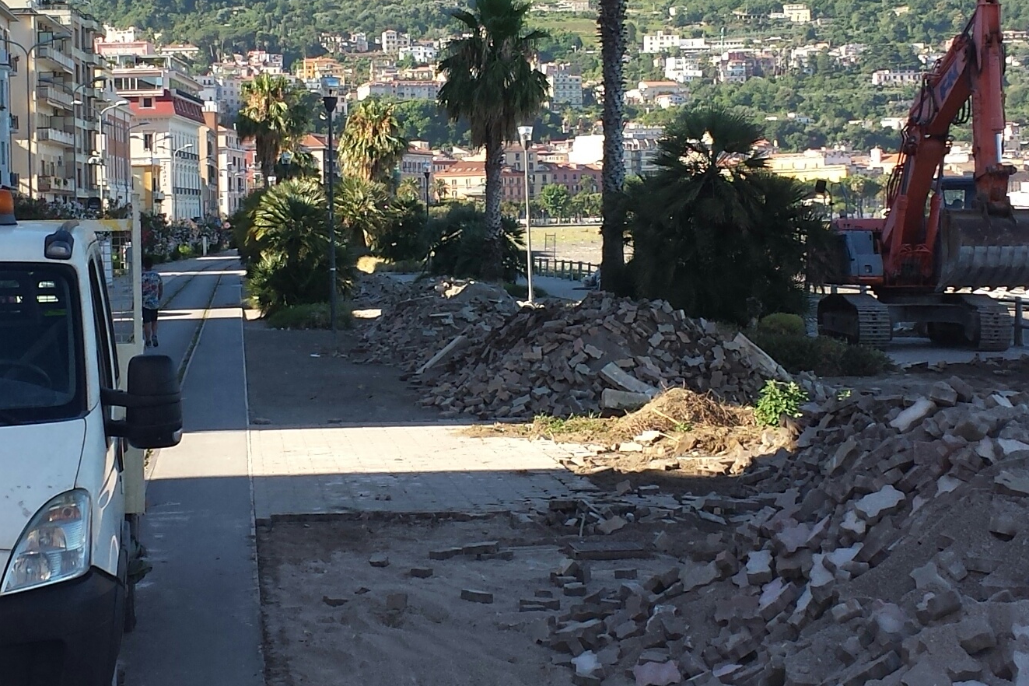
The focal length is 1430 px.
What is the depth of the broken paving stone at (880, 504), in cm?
764.5
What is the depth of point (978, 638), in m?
5.71
